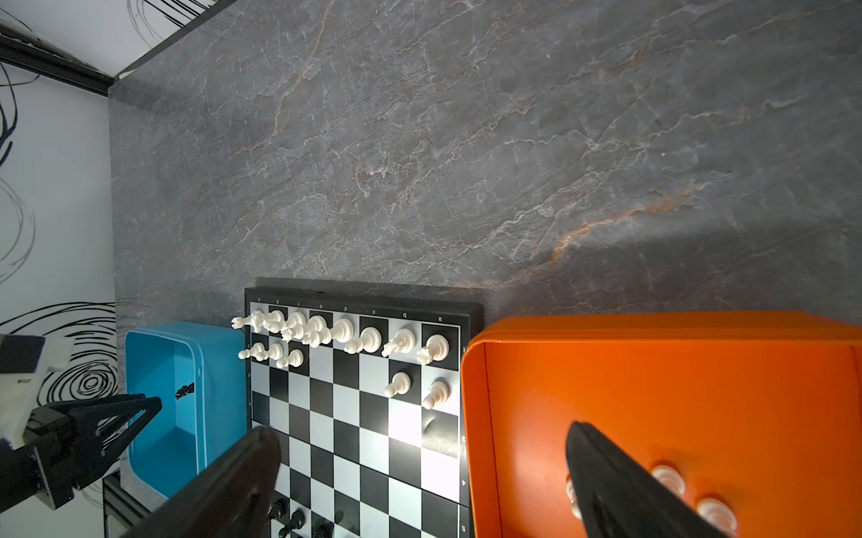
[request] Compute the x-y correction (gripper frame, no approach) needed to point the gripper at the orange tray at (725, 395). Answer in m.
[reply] right: 0.17 / down: 0.05
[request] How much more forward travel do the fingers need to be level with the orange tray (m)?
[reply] 0.06
